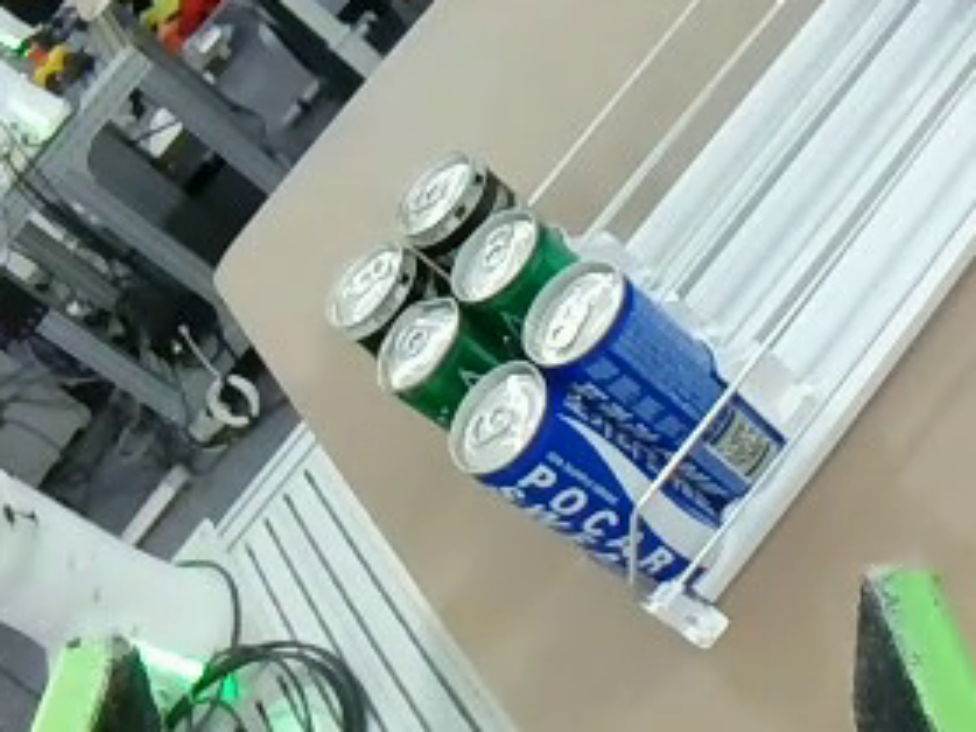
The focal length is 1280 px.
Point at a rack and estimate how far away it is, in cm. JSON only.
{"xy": [830, 176], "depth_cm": 68.0}
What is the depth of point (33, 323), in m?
2.669
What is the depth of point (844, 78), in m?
0.718
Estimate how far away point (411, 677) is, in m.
0.892
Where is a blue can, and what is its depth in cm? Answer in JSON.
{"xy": [512, 432], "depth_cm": 51.0}
